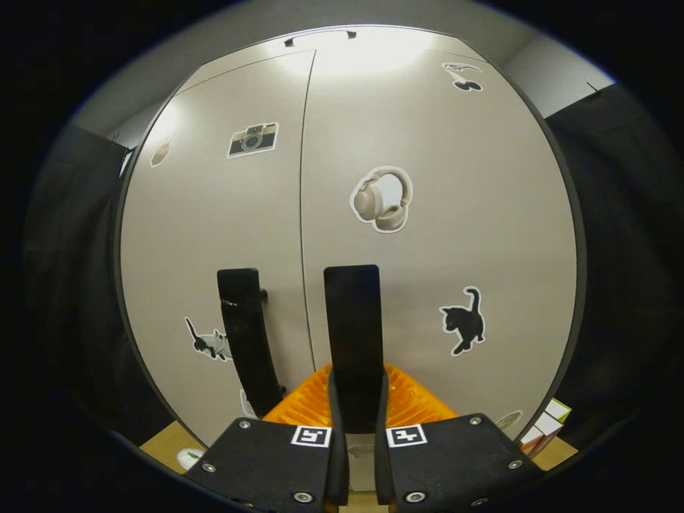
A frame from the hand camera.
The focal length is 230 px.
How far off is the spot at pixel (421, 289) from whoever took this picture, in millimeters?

about 157 millimeters

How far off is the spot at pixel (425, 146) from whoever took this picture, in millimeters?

about 160 millimeters

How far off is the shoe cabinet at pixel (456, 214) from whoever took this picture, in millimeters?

about 155 millimeters

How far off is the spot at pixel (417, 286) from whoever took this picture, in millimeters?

about 157 millimeters

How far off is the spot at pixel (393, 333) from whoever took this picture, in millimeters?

about 157 millimeters

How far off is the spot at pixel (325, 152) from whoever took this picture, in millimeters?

about 169 millimeters

